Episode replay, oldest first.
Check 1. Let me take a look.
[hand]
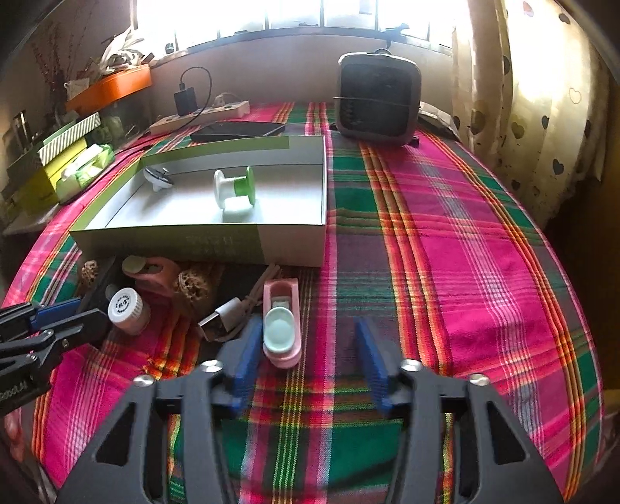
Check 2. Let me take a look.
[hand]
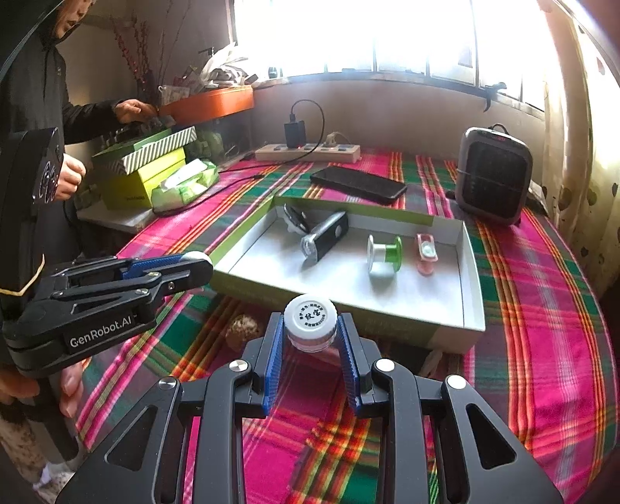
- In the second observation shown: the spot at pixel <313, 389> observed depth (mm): 150
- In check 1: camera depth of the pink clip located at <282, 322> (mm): 107
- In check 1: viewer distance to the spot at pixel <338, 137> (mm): 311
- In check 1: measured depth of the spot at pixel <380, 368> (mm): 75
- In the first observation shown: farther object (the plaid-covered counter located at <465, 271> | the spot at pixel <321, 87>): spot at pixel <321, 87>
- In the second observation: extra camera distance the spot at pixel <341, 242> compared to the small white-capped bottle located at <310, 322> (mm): 156
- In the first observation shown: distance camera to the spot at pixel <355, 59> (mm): 223
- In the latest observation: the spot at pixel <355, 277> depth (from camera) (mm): 227
